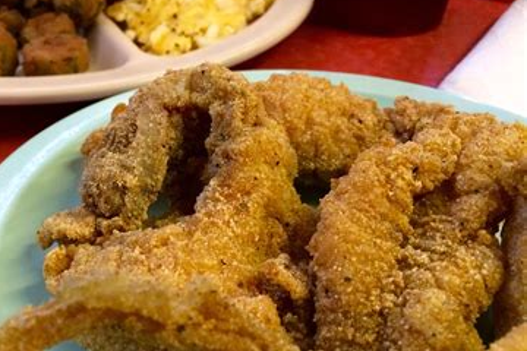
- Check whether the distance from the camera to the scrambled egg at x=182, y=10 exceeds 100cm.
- No
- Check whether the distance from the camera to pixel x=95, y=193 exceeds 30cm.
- Yes
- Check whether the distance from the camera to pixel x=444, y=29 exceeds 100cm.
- No
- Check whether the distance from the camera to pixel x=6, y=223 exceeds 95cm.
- No
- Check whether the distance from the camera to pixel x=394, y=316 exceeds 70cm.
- No
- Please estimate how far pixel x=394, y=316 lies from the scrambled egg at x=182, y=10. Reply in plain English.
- distance from pixel x=394, y=316 to the scrambled egg at x=182, y=10 is roughly 28.3cm
